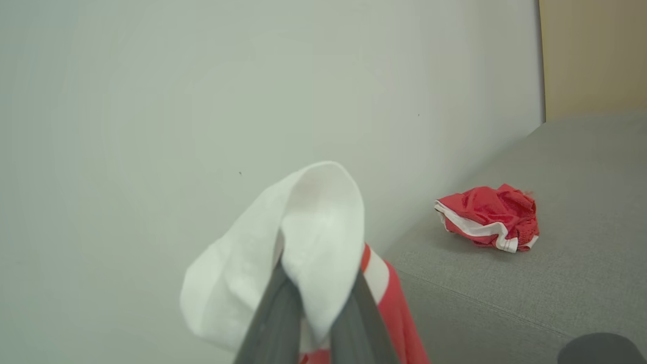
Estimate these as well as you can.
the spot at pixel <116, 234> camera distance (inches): 18.4
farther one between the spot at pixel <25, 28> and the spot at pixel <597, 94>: spot at pixel <597, 94>
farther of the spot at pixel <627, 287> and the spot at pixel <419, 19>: spot at pixel <419, 19>
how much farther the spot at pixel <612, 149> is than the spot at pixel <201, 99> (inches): 8.1
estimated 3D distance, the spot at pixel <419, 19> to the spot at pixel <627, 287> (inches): 30.4
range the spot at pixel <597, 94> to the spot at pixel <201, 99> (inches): 55.7
